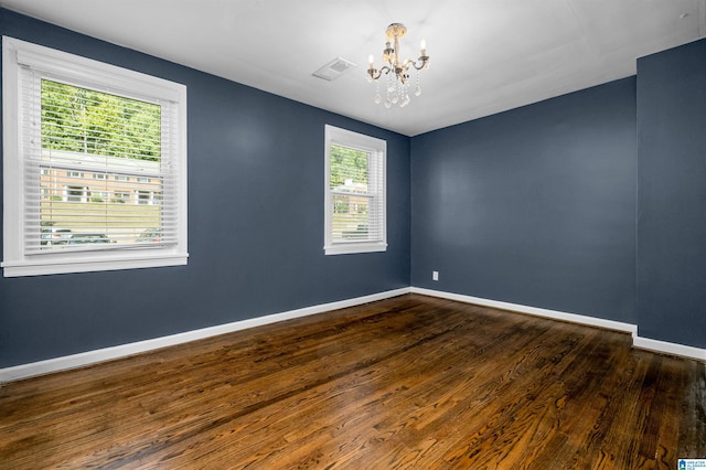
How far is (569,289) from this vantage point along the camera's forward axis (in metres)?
3.73

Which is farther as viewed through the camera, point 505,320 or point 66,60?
point 505,320

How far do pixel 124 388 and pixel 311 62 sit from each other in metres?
2.99

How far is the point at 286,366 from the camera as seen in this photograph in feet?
8.23

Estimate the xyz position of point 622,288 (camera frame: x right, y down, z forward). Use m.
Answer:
(2.84, 0.56, 3.37)

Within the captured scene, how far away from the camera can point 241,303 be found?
3404mm

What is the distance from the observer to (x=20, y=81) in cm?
229

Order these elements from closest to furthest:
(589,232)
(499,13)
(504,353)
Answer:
(499,13) < (504,353) < (589,232)

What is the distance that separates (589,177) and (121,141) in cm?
468

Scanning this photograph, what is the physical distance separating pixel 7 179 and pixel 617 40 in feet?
15.6

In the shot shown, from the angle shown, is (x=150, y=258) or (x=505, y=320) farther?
(x=505, y=320)

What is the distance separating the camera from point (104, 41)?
2.60m

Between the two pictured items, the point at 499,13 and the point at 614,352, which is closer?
the point at 499,13

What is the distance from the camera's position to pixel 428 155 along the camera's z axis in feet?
16.8

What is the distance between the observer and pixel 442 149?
16.2 ft

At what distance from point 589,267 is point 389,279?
2.54 m

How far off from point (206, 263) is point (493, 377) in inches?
107

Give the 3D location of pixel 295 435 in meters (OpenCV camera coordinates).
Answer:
(-0.30, 1.05, 1.68)

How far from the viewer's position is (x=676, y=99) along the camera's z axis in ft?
8.91

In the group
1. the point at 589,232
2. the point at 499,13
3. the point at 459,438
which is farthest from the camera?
the point at 589,232

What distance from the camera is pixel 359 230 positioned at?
4.70 m

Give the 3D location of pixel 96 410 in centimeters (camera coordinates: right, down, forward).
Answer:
(-153, 105, 190)

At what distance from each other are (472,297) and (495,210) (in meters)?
1.27
